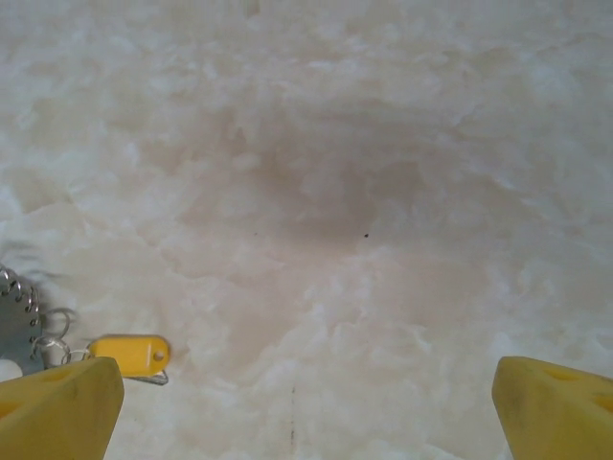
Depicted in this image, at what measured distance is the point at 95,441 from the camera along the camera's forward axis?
0.083 m

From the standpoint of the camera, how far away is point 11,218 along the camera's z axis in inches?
9.78

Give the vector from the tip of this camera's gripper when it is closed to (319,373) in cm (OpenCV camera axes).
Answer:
(0.7, 4.7, 13.0)

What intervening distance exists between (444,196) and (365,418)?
14.9cm

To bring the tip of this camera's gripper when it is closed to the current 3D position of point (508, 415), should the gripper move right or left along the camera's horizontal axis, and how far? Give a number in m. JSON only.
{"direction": "right", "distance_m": 0.047}

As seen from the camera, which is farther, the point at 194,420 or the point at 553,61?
the point at 553,61

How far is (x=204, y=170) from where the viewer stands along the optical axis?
10.14 inches

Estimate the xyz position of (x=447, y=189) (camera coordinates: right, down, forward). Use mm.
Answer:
(95, -30, 255)

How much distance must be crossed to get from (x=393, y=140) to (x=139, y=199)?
179 mm

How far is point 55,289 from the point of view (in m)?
0.236

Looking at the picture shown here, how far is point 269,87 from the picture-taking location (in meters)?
0.275

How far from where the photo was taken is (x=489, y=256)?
24.3 centimetres

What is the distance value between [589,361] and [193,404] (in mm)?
239

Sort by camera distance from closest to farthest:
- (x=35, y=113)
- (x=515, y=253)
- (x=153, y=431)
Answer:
(x=153, y=431) → (x=515, y=253) → (x=35, y=113)

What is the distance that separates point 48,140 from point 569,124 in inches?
14.64

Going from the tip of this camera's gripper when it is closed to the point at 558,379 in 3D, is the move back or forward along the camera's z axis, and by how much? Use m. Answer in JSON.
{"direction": "back", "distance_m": 0.017}

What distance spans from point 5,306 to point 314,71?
25.7 centimetres

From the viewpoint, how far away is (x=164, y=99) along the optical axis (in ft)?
0.893

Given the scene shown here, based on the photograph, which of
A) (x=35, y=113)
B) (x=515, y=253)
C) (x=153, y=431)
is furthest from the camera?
(x=35, y=113)

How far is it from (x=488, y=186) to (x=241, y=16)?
22.5 cm

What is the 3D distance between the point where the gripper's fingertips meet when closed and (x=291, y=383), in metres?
0.140

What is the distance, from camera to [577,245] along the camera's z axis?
0.245m

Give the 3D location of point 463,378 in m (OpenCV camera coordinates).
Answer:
(0.093, 0.086, 0.223)

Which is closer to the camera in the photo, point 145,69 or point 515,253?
point 515,253

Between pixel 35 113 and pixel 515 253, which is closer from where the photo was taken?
pixel 515 253

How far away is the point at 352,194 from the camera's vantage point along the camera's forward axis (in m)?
0.254

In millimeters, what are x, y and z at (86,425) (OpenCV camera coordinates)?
(-47, 41, 80)
